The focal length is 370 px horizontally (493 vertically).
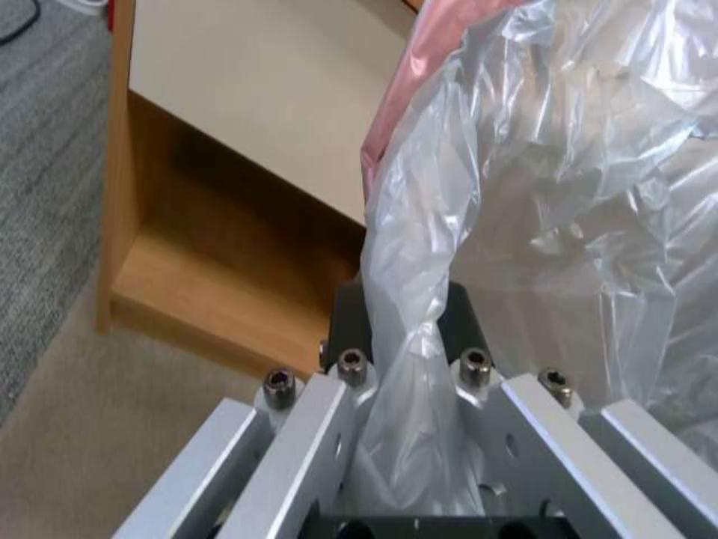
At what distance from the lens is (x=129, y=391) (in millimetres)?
432

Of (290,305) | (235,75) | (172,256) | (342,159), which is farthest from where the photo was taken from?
(290,305)

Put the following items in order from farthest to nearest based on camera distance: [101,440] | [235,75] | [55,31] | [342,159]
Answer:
1. [55,31]
2. [101,440]
3. [342,159]
4. [235,75]

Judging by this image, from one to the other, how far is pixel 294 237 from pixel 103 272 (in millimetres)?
275

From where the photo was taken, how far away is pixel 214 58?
0.269 metres

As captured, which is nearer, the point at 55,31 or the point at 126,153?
the point at 126,153

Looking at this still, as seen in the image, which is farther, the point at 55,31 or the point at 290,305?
the point at 55,31

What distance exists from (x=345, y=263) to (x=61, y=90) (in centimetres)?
50.7

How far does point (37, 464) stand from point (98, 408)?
6.1 cm

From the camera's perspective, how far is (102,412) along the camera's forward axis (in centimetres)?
40.7

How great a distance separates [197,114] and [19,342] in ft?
1.001

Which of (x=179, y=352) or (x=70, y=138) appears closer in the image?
(x=179, y=352)

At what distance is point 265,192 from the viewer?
0.622m

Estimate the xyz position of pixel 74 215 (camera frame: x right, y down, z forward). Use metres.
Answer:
(-0.391, -0.055, 0.500)

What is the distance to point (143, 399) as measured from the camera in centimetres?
43.4

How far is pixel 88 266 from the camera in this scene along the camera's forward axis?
1.569 feet

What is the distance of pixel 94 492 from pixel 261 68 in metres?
0.359

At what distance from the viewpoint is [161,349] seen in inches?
18.59

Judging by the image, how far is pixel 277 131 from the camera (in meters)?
0.303

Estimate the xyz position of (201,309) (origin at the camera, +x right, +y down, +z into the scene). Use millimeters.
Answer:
(-196, 39, 458)

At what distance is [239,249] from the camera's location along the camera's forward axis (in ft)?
1.749

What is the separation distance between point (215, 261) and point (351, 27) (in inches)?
13.13

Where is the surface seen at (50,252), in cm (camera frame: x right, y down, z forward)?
(-39.0, -1.5, 46.0)
